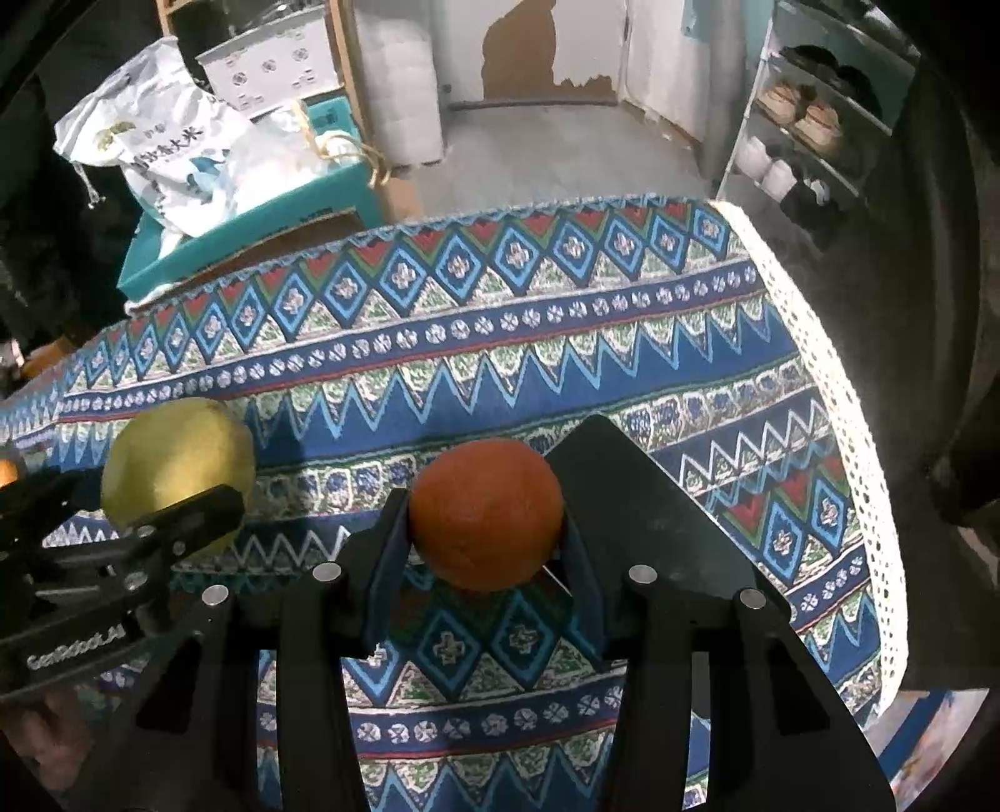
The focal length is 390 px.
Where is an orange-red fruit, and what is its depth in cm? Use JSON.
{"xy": [487, 503], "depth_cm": 9.6}
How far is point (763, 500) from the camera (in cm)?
16.0
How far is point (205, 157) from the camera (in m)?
0.328
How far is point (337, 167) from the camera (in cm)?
33.3
